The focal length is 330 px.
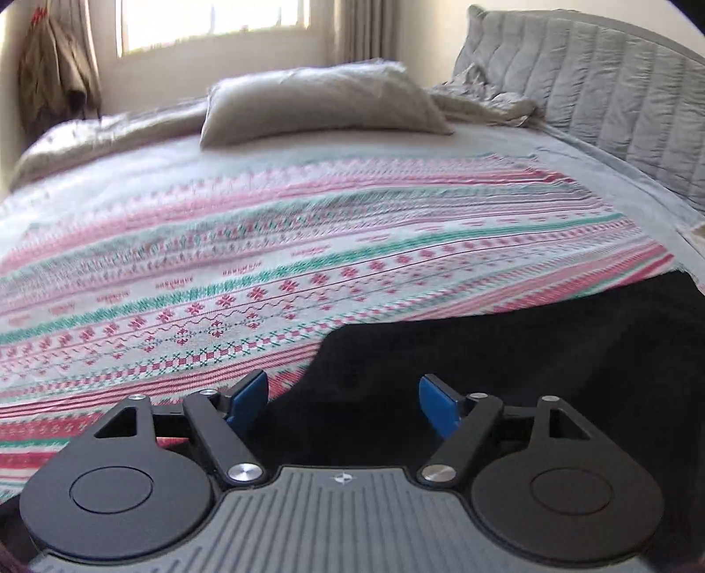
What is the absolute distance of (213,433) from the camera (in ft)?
0.242

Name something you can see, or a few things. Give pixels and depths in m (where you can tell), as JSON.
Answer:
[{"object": "window", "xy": [211, 22]}, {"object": "grey pillow", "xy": [321, 105], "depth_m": 0.692}]

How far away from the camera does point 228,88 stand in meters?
0.703

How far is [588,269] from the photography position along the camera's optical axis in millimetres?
314

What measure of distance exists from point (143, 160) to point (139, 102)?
1502 mm

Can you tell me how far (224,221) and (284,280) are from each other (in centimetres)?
14.3

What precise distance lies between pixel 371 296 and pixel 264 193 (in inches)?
9.62

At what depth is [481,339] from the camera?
216mm

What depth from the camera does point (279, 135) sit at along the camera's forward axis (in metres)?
0.681

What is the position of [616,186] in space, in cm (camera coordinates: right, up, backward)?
(77.4, 31.8, -65.8)

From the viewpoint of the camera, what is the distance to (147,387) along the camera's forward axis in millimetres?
183

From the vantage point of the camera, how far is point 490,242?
34.0cm

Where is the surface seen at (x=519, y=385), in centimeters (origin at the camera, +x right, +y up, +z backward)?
(11.3, -5.8, -18.7)

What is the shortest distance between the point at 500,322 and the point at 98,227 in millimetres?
495

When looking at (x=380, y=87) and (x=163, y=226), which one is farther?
(x=380, y=87)

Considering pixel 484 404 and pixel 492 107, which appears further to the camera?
pixel 492 107

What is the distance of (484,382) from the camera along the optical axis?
190 millimetres

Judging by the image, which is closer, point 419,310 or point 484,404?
point 484,404
